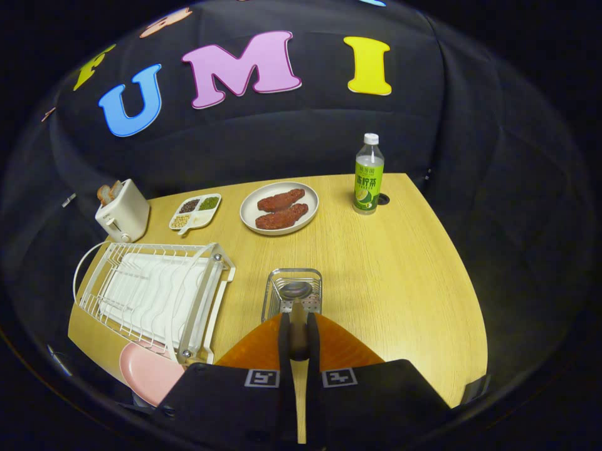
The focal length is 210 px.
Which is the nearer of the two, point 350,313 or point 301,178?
point 350,313

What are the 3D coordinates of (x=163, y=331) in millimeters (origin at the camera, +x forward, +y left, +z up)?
(273, 261, -227)

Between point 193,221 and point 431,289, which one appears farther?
point 193,221

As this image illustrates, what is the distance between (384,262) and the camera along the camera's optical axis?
365 millimetres

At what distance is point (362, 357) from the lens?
2.93 inches

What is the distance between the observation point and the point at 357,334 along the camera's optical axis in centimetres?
26.6

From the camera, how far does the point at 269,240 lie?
44.5 centimetres

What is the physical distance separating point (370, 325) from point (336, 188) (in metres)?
0.42

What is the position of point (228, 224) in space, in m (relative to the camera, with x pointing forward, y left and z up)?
(0.504, 0.185, 0.004)

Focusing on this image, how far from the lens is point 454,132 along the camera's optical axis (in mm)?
546

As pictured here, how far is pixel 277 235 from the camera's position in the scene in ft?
1.46

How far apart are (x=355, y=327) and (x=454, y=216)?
775 mm

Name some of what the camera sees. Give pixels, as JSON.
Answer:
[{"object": "spoon", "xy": [297, 313]}]

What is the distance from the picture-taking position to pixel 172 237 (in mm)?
494

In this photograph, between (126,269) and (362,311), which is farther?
(126,269)

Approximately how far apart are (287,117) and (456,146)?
0.65 m

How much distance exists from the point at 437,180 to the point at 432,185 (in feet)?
0.16

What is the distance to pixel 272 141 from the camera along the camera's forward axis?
2.048ft
